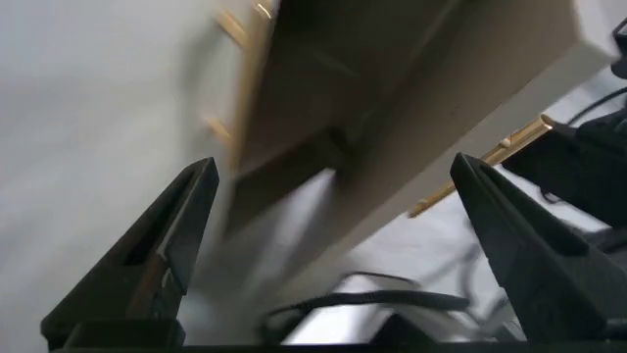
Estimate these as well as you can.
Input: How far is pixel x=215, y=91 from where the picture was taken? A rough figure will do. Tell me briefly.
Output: From the lens, pixel x=215, y=91 is about 22 cm away.
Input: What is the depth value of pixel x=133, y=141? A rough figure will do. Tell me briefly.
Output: The range from the camera to pixel x=133, y=141 is 20 cm.
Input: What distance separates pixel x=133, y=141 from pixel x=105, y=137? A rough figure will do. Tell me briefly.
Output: Pixel x=105, y=137 lies at a distance from pixel x=133, y=141 of about 2 cm.
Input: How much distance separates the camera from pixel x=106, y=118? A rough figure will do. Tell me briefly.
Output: Pixel x=106, y=118 is at a depth of 17 cm.
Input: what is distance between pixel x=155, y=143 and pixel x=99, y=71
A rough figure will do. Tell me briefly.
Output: Taking depth into account, pixel x=155, y=143 and pixel x=99, y=71 are 8 cm apart.
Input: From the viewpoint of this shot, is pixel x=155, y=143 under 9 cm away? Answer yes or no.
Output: No
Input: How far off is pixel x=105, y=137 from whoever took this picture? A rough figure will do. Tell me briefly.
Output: In this image, the depth of pixel x=105, y=137 is roughly 18 cm.
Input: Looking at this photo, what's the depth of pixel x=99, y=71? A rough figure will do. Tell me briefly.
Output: The depth of pixel x=99, y=71 is 14 cm.
